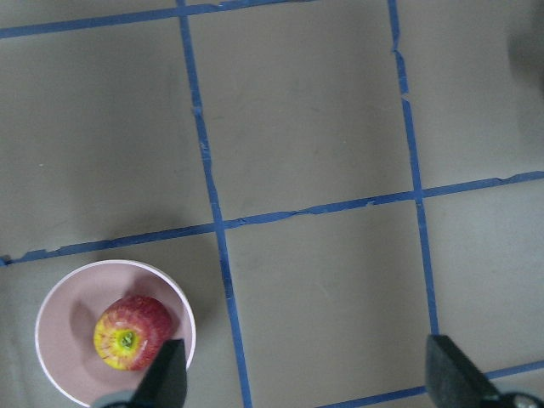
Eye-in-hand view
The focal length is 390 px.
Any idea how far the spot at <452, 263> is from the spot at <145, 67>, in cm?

41.7 centimeters

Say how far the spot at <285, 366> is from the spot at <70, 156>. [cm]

33.8 centimeters

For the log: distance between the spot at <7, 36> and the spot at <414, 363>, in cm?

58.6 centimeters

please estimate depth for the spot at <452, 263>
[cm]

46.8 centimeters

